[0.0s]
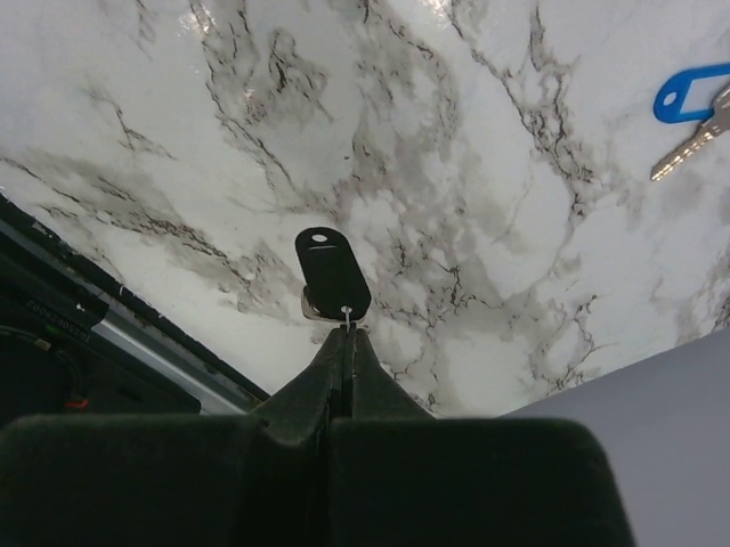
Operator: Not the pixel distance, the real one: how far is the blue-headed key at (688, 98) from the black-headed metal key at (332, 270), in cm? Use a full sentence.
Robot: distance from the blue-headed key at (688, 98) to the black-headed metal key at (332, 270) is roughly 16.2 centimetres
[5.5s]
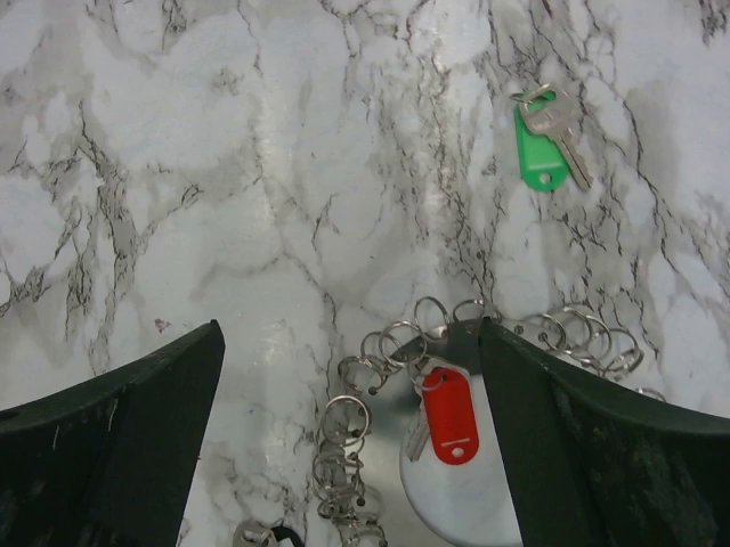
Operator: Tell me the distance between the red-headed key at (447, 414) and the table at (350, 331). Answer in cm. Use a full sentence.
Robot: distance from the red-headed key at (447, 414) to the table at (350, 331) is roughly 6.1 centimetres
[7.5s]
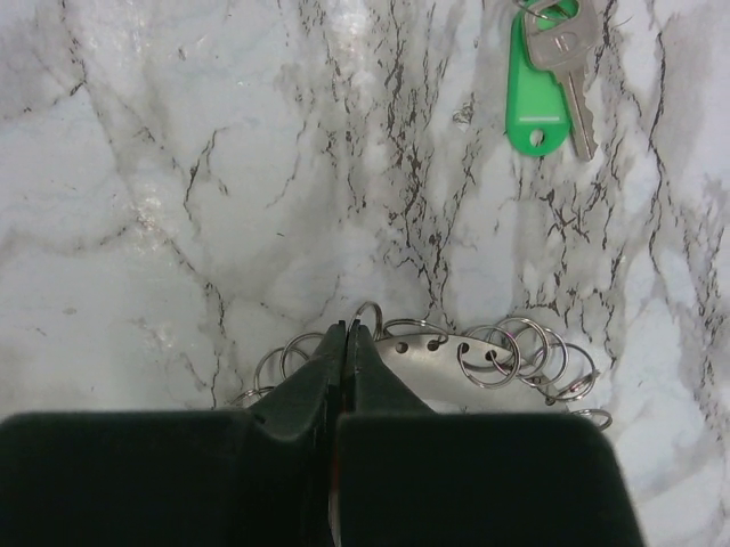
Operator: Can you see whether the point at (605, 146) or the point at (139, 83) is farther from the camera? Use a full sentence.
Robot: Checking the point at (605, 146) against the point at (139, 83), the farther from the camera turns out to be the point at (605, 146).
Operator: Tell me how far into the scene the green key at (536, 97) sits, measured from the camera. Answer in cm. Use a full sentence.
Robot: The green key at (536, 97) is at a depth of 14.5 centimetres.
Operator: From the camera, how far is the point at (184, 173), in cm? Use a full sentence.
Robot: Looking through the camera, the point at (184, 173) is about 13.8 centimetres away.
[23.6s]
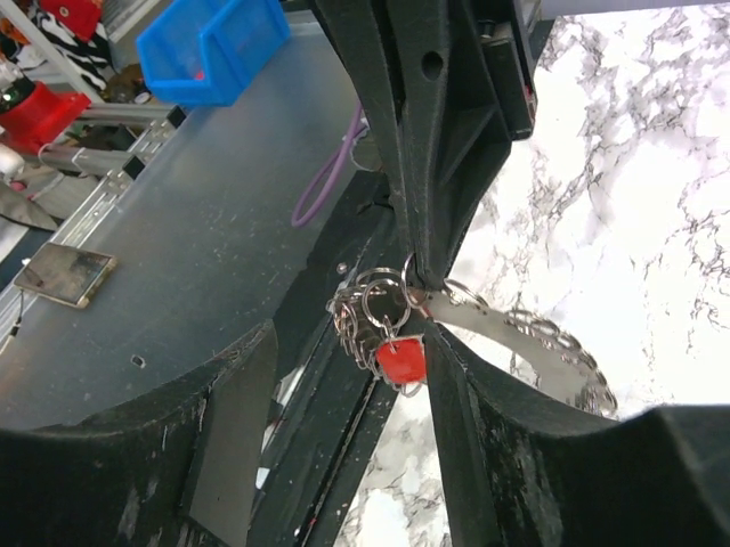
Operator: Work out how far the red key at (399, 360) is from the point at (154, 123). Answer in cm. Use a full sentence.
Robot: The distance of the red key at (399, 360) from the point at (154, 123) is about 71.2 centimetres.
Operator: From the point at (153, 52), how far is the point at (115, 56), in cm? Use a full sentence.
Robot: The distance separating the point at (153, 52) and the point at (115, 56) is roughly 129.8 centimetres.
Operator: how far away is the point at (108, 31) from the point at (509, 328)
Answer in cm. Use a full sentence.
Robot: The real-world distance between the point at (509, 328) and the point at (108, 31) is approximately 206.6 centimetres.
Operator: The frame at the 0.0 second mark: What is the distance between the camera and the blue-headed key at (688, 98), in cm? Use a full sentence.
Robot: The distance from the camera to the blue-headed key at (688, 98) comes out to 18.2 centimetres.
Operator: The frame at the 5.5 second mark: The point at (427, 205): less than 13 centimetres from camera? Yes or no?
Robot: no
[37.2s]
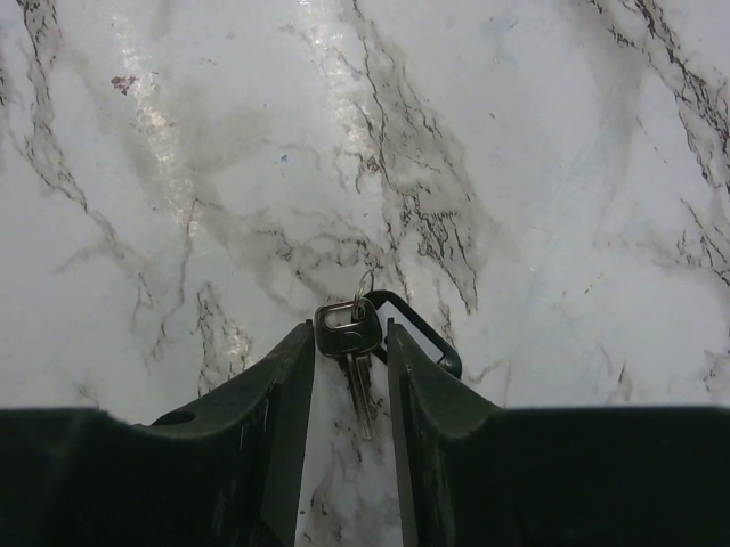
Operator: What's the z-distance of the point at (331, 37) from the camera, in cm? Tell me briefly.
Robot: The camera depth at the point at (331, 37) is 16.6 centimetres.
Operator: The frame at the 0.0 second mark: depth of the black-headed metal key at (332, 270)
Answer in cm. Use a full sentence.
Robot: The black-headed metal key at (332, 270) appears at a camera distance of 16.8 centimetres.
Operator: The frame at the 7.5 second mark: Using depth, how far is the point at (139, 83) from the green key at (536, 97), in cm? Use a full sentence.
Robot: The green key at (536, 97) lies at a distance from the point at (139, 83) of about 12.3 centimetres.
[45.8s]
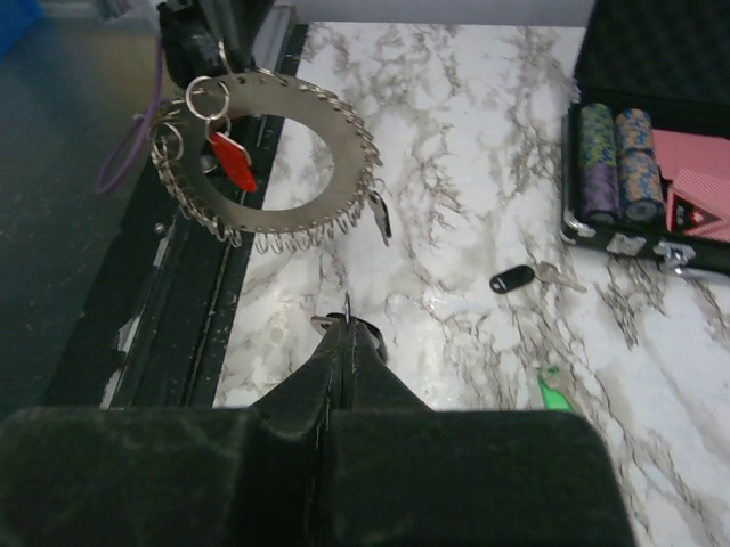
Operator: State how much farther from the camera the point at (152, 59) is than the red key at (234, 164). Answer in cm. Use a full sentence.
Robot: Compared with the red key at (234, 164), the point at (152, 59) is farther from the lens by 37.6 centimetres.
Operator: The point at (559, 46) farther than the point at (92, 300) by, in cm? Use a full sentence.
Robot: The depth gap between the point at (92, 300) and the farther point at (559, 46) is 22.6 centimetres.
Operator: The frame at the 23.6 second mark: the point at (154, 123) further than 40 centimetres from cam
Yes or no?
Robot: yes
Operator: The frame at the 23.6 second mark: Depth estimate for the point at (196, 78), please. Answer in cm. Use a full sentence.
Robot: From where the picture was taken, the point at (196, 78) is about 77.8 centimetres away.
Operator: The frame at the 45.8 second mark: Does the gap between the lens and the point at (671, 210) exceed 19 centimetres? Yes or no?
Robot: yes
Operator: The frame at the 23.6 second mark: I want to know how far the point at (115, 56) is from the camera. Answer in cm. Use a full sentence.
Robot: The image puts the point at (115, 56) at a depth of 172.6 centimetres.
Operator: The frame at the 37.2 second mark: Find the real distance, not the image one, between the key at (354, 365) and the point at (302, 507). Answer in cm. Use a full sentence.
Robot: From the key at (354, 365) to the point at (302, 507) it is 5.8 centimetres.
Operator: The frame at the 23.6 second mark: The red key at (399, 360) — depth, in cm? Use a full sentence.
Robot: The camera depth at the red key at (399, 360) is 20.1 centimetres.
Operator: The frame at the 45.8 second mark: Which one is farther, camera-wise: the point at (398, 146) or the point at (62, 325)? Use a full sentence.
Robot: Comparing the point at (62, 325) and the point at (398, 146), the more distant object is the point at (398, 146).
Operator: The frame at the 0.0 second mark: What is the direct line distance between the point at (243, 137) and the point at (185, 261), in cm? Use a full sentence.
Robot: The Euclidean distance from the point at (243, 137) to the point at (185, 261) measures 6.9 centimetres.
